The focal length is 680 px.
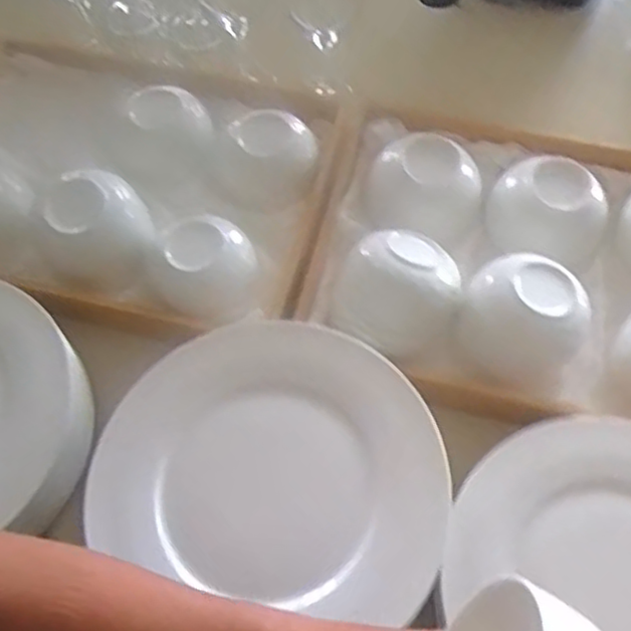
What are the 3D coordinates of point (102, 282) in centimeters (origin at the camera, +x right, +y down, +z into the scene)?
(-20.7, -3.2, 66.1)

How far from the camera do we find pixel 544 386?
578 millimetres

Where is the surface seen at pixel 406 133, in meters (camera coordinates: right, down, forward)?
(0.095, -0.191, 0.710)

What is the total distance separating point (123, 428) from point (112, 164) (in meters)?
0.341

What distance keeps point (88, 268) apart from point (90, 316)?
0.049 metres

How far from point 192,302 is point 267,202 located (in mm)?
129

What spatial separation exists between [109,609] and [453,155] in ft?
1.679

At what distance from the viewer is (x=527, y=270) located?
567mm

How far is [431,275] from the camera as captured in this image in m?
0.584

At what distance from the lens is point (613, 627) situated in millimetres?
480

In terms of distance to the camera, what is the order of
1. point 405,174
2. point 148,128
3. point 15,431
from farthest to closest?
point 148,128, point 405,174, point 15,431

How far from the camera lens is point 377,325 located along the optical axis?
57.5 centimetres

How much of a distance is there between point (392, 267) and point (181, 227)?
0.206 metres

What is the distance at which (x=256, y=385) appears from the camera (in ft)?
1.706

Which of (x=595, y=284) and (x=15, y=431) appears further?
(x=595, y=284)

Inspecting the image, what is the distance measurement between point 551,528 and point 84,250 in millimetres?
461

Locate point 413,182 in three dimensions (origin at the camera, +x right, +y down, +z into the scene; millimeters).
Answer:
(92, -125, 636)

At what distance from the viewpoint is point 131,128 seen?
0.713 metres

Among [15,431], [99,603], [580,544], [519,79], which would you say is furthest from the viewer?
[519,79]

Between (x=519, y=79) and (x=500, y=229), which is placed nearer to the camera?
(x=500, y=229)

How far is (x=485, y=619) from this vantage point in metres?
0.279

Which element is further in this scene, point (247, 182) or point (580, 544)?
point (247, 182)

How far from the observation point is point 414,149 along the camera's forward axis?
0.667 m
